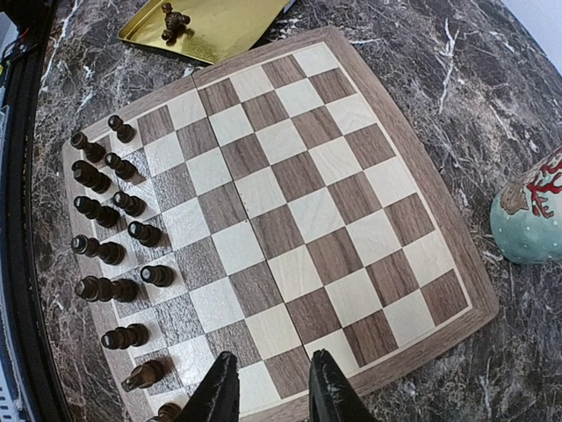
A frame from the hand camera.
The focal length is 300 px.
Can you tell how far the surface at 151,101 is from the camera in cm? 23.9 cm
Check the photo: how much farther is the surface at 283,34 than the surface at 271,403 in cm? 11.2 cm
From where this photo was taken, how far away is the surface at 207,127 in cm? 22.7 cm
How far from the camera would you say the surface at 254,386 is in cm? 17.6 cm
